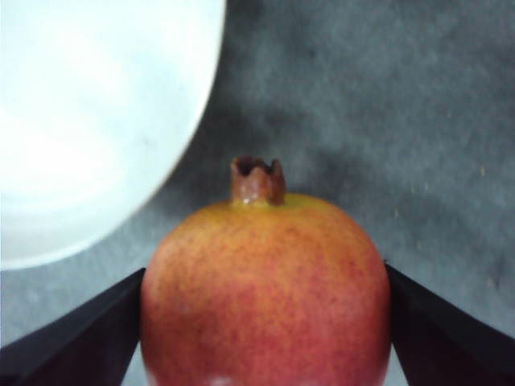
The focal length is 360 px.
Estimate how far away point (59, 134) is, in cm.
14.4
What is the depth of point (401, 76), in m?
0.13
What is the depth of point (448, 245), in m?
0.14
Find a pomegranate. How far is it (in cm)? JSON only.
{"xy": [265, 291], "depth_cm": 8.2}
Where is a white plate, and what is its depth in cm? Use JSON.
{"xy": [108, 78], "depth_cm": 13.6}
